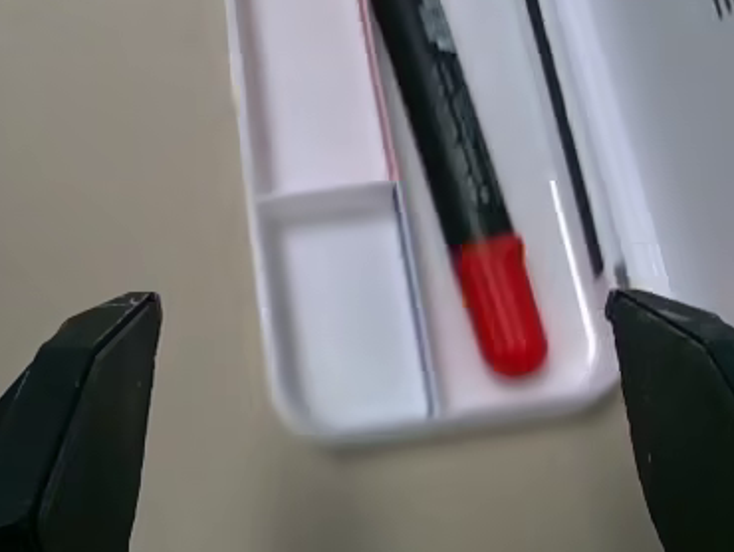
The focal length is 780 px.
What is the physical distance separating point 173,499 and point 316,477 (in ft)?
0.115

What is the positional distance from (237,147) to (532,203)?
82 mm

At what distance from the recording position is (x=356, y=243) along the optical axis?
0.204m

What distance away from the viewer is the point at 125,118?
8.63 inches

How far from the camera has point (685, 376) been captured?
0.100 metres

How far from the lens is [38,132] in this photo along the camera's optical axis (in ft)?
0.715

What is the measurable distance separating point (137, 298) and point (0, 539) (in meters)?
0.048

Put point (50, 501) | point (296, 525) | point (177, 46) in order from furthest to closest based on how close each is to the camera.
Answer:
point (177, 46)
point (296, 525)
point (50, 501)

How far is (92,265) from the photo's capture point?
20.5 cm

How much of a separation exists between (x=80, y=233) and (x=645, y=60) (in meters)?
0.151

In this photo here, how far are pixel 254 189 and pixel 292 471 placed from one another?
2.92 inches

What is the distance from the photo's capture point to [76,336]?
3.88 inches

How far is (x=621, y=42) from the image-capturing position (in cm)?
19.6

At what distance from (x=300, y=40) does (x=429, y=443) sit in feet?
0.389

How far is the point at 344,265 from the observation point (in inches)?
7.95

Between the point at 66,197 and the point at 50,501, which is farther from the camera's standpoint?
the point at 66,197

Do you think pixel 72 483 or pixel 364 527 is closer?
pixel 72 483

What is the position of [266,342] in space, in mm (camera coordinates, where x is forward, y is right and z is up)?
(196, -25, -17)

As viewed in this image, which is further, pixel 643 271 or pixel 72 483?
pixel 643 271

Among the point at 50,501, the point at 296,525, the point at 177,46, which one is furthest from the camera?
the point at 177,46

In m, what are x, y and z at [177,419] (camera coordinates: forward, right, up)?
(0.192, -0.047, -0.036)

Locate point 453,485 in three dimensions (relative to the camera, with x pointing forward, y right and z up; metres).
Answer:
(0.187, 0.020, -0.050)

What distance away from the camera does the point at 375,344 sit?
7.68 inches
